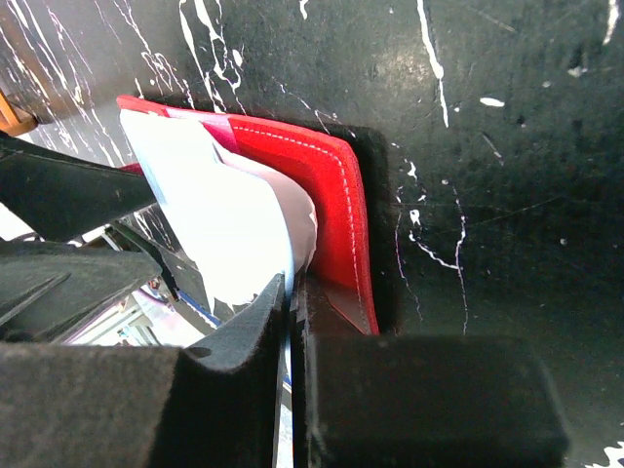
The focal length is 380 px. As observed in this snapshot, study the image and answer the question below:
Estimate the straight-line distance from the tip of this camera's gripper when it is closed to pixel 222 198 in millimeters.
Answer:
42

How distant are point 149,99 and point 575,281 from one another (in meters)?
0.18

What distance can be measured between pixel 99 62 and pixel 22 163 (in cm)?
6.6

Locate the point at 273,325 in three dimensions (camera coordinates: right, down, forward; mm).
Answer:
(-10, 23, 100)

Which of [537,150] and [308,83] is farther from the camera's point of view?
[308,83]

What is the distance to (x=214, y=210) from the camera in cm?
16.3

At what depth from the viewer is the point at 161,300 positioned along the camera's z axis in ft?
1.64

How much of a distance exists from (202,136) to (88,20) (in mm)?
104

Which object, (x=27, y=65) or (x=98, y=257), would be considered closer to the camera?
(x=98, y=257)

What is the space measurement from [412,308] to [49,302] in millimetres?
150

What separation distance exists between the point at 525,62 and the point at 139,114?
0.16 m

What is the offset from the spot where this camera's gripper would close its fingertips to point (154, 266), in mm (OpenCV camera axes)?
(-64, -4, 24)

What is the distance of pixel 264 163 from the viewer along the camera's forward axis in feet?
0.43

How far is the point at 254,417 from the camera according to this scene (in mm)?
67

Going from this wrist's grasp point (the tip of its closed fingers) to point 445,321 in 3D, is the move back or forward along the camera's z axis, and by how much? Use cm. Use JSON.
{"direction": "back", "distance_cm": 3.5}

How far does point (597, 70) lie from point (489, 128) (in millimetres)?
19

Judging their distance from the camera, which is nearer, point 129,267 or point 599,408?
point 599,408

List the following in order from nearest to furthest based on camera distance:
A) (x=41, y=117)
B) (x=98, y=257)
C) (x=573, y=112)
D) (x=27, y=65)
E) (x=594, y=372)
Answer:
(x=573, y=112) → (x=594, y=372) → (x=98, y=257) → (x=27, y=65) → (x=41, y=117)

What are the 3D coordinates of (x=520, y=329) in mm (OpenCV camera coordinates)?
(52, 23, 96)

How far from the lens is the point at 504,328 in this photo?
9.9cm

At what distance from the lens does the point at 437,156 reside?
3.39 inches

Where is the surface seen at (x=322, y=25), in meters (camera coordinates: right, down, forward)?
(0.002, -0.050, 0.089)

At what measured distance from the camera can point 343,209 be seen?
4.34 inches

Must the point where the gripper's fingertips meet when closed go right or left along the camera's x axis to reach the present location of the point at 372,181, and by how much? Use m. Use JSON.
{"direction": "right", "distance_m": 0.025}

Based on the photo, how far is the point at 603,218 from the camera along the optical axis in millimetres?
68

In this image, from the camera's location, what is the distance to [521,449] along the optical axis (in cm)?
2.9

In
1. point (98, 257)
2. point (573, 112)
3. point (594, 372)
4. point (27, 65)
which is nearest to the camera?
point (573, 112)
